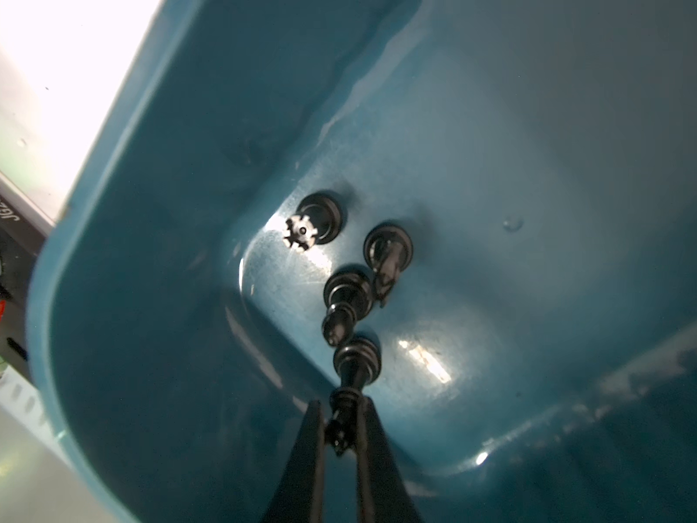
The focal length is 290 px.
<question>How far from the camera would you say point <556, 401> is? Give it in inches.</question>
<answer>4.6 in</answer>
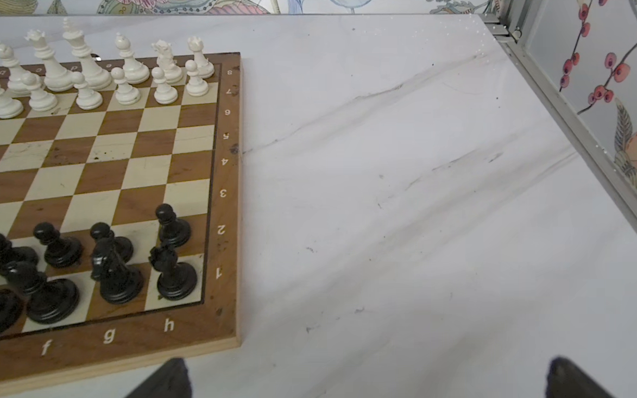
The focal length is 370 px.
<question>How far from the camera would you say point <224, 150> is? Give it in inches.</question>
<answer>10.0 in</answer>
